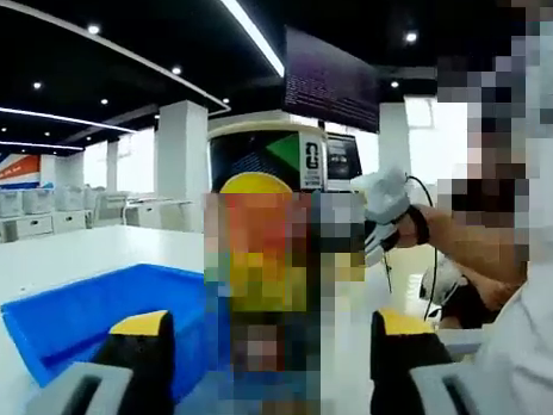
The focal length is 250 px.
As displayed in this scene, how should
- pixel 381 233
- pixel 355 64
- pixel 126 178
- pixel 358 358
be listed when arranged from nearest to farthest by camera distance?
pixel 358 358 < pixel 381 233 < pixel 355 64 < pixel 126 178

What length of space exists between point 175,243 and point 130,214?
2.451 metres

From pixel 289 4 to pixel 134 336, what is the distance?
3.058 meters

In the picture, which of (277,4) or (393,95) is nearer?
(277,4)

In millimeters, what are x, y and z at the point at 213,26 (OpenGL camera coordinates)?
(-776, 2241, -2463)

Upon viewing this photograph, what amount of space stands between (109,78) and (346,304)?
459.8cm

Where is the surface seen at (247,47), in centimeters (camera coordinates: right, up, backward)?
(-40.6, 226.0, -301.1)

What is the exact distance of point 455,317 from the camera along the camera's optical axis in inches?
24.05

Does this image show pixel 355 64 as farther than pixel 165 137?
No

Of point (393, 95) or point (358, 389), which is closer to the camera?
point (358, 389)

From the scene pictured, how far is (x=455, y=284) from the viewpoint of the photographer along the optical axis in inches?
26.30

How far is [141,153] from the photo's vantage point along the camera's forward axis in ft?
16.873

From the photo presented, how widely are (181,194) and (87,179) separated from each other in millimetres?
3716

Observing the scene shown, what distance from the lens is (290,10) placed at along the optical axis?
2.205 metres

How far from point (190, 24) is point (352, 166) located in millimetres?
2764

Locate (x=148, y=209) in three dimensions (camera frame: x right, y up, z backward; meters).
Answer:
(-1.652, -0.039, -2.946)

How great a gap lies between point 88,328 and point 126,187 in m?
6.118

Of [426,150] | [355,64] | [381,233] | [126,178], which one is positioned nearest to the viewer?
[381,233]

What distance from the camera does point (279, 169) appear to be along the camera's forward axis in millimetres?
110

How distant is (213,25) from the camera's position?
7.998 ft

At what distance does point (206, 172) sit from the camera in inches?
191.19

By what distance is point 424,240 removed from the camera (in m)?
0.347

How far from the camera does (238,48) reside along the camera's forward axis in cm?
302.2
